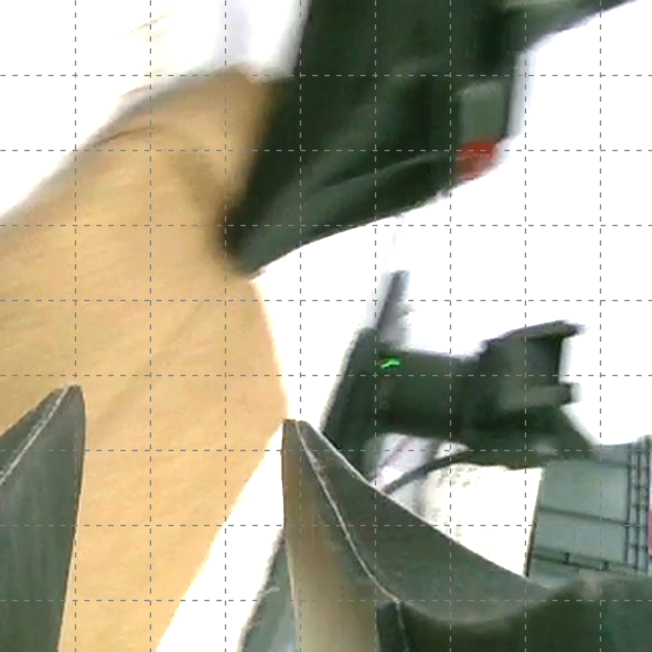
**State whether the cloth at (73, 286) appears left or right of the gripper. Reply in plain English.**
Looks like left.

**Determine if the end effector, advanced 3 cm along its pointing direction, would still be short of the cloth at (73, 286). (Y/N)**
Y.

